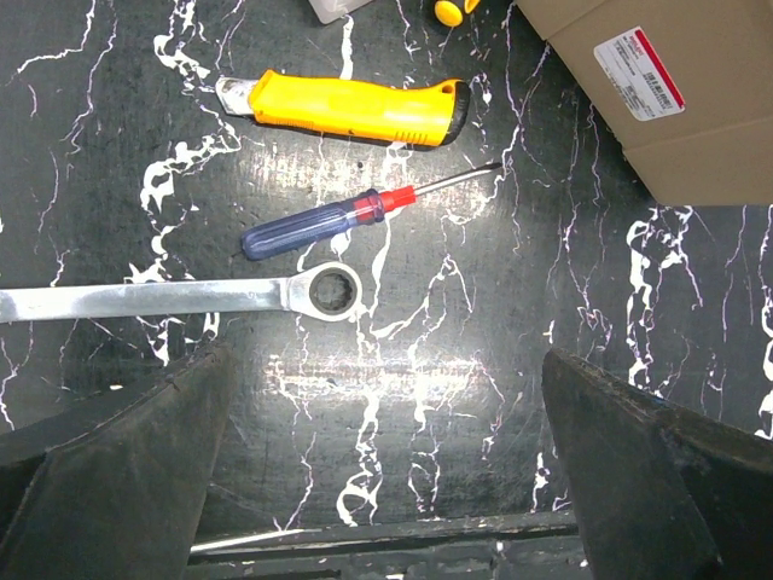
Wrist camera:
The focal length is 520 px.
Which side of the photo, bottom or top, should a crop start from so that the yellow utility knife at (326, 105) disappears before the screwdriver at (315, 224)?
[A] top [B] bottom
A
If the right side of the image is trimmed away right up to the gripper, is the screwdriver at (315, 224) removed?
[A] yes [B] no
B
